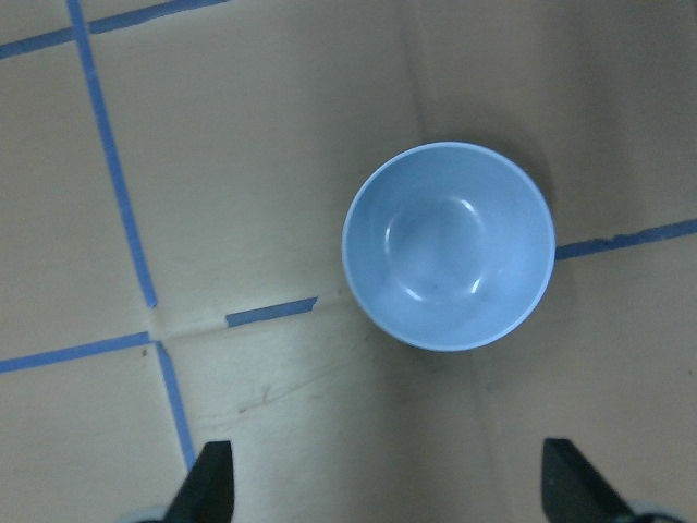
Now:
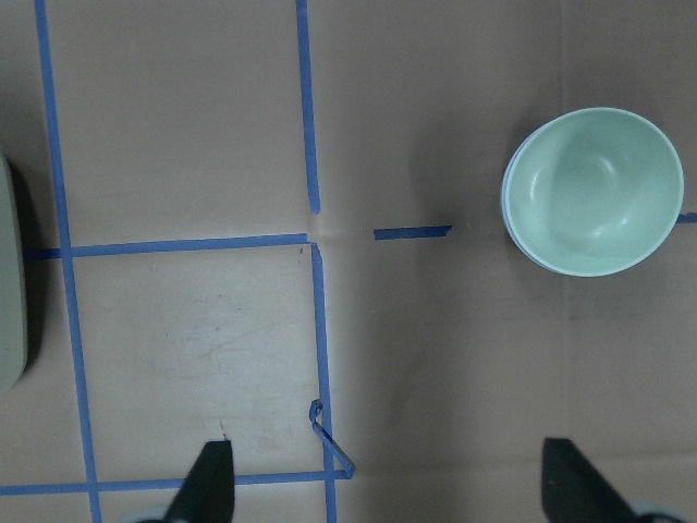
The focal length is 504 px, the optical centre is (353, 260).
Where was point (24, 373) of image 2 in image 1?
out of view
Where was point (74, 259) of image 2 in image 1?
out of view
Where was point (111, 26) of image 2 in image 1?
out of view
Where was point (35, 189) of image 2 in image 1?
out of view
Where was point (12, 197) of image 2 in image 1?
out of view
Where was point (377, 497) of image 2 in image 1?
out of view
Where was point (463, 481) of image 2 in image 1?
out of view
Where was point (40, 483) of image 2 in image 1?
out of view
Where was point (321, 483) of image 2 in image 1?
out of view
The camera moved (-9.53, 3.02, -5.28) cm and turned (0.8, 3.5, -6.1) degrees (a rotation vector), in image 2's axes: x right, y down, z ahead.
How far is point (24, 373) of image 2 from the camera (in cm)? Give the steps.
In image 1: out of view, so can't triangulate
Depth ≈ 49.6 cm
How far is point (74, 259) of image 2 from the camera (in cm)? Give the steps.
In image 1: out of view, so can't triangulate
Depth ≈ 48.5 cm
